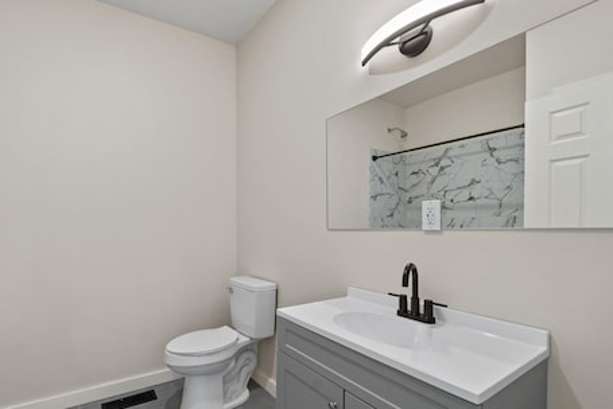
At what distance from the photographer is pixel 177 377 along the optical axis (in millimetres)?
2145

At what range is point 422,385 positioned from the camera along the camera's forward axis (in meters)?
0.84

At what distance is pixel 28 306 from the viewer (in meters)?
1.64

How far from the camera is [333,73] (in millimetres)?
1783

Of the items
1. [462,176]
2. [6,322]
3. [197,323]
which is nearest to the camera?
[462,176]

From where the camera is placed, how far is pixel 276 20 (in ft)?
7.18

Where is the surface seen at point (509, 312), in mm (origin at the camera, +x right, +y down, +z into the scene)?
(657, 368, 1126)

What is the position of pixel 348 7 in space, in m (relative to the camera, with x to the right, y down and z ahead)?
(0.19, -1.00, 1.71)

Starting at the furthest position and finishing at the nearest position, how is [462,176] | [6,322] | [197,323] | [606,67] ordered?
[197,323] → [6,322] → [462,176] → [606,67]

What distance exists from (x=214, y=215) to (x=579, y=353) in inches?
84.1

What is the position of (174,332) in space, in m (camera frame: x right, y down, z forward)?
(-1.01, 0.98, 2.17)

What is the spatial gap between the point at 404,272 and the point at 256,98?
5.56 ft

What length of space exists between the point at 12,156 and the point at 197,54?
4.82 ft

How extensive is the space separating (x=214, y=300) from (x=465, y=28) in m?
2.23

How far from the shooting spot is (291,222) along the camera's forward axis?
201cm

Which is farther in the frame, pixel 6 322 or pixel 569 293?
pixel 6 322

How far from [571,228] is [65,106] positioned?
2.55 meters

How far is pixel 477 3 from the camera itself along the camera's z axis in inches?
48.1

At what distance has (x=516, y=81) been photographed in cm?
118

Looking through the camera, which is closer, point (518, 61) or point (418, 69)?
point (518, 61)

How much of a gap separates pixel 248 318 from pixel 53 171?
62.1 inches

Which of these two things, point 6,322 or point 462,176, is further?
point 6,322

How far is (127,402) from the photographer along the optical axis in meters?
1.81
